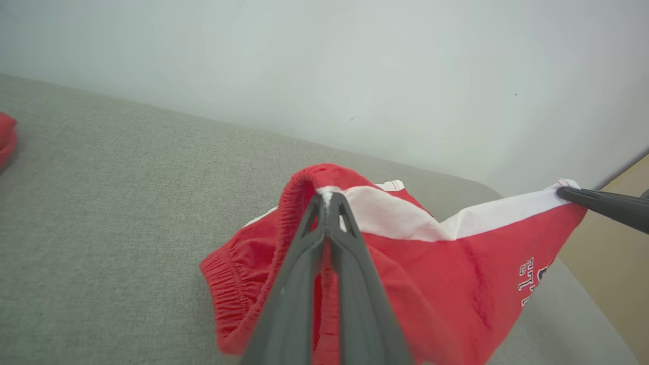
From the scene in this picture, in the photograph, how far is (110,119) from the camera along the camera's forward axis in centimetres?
25.1

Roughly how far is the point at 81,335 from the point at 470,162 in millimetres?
834

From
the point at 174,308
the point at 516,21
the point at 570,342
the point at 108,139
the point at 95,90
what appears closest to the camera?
the point at 174,308

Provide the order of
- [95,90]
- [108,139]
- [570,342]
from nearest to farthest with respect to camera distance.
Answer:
[108,139]
[570,342]
[95,90]

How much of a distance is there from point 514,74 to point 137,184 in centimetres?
73.2

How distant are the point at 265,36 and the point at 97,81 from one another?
0.928 ft

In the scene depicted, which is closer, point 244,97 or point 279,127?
point 244,97

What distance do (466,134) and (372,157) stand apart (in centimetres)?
35.9

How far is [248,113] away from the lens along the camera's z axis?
479 millimetres

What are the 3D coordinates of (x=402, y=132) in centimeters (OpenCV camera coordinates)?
(19.0, -10.1, 59.5)

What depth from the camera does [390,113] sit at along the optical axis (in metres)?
0.551

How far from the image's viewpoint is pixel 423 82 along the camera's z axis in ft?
1.705

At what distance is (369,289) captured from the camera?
61 mm

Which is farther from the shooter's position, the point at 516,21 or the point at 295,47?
the point at 516,21

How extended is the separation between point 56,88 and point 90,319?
285 millimetres

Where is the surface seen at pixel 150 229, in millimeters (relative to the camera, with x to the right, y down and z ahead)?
(-127, 41, 178)

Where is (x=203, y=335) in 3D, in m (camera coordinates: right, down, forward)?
(-0.073, 0.098, 0.146)

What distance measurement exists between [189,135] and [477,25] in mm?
543

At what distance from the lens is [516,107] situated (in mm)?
619

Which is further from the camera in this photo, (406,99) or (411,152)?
(411,152)

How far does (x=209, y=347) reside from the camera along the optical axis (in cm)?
14.3

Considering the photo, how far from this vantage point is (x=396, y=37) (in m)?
0.447

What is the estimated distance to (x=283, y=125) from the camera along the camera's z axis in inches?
20.26
